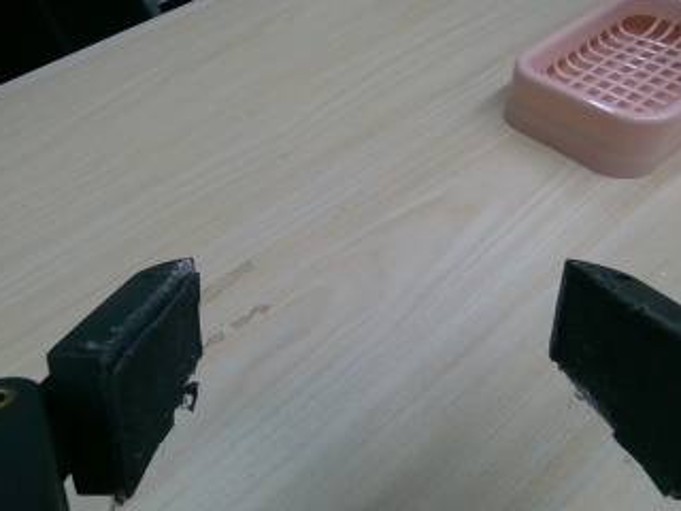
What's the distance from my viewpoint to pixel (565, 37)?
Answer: About 256 millimeters.
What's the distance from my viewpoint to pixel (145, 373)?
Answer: About 73 millimeters.
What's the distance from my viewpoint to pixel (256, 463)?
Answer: About 170 millimeters.
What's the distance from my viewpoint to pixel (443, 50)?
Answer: About 320 millimeters.
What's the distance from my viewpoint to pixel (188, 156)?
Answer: About 282 millimeters.
